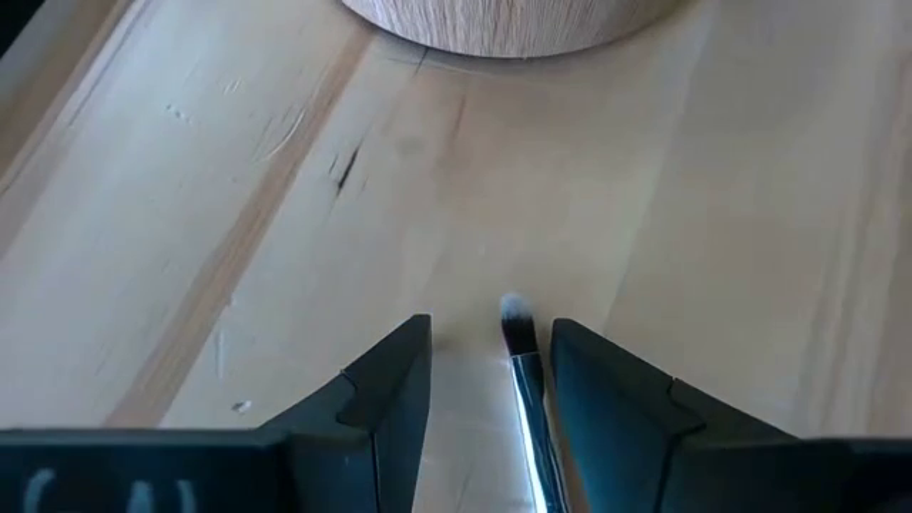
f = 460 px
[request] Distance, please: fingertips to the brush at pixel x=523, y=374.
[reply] The gap is 9 mm.
